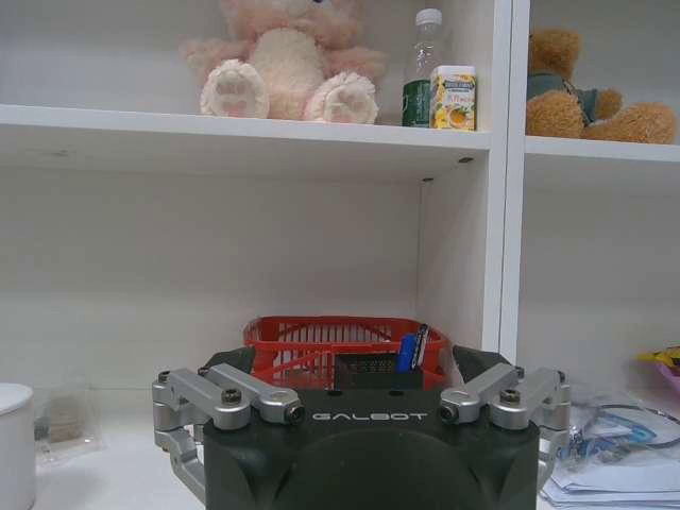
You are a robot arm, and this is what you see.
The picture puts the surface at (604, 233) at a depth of 694 mm.
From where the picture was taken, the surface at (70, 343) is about 615 mm away.
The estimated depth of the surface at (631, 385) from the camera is 702 mm.
